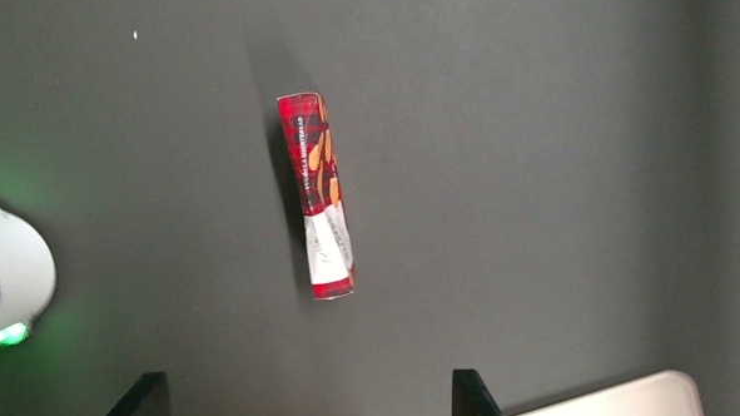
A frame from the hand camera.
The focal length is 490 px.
[INFO] the red cookie box located at [324, 194] forward separation from fingertips along the approach axis: 39 cm
